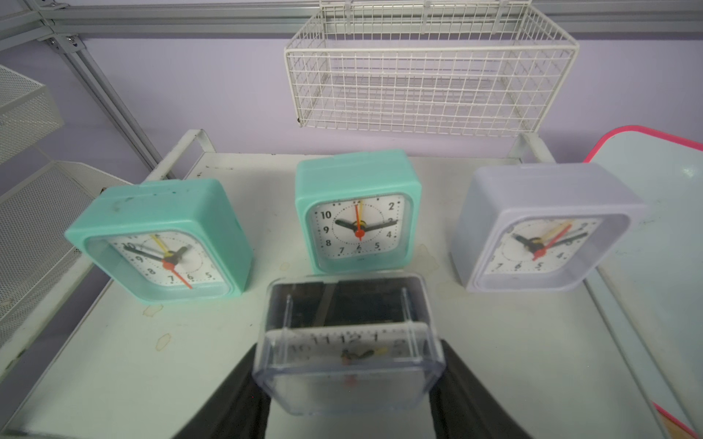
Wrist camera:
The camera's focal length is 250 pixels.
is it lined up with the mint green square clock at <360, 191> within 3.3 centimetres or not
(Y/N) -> N
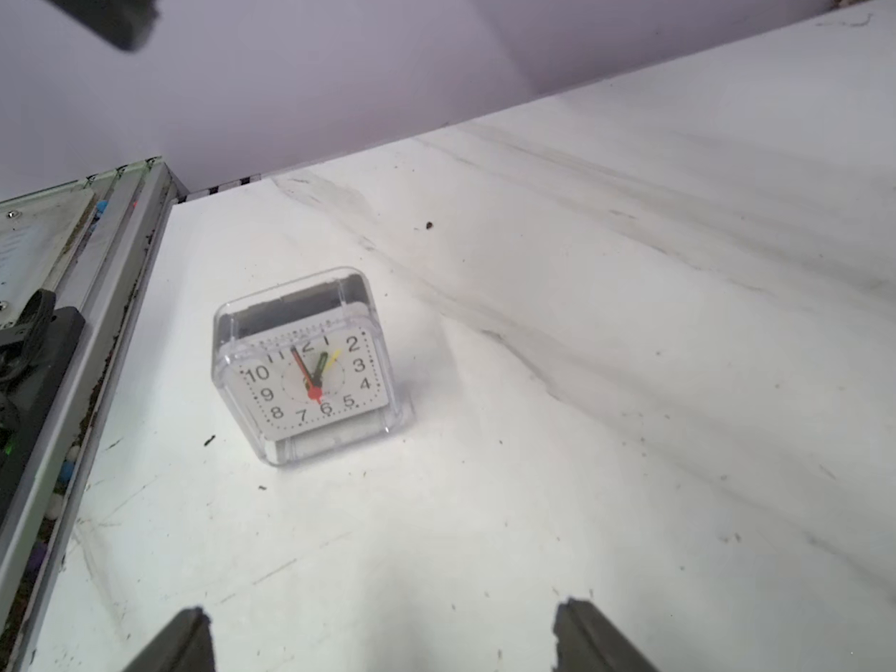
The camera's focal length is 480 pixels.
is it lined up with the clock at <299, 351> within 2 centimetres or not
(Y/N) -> N
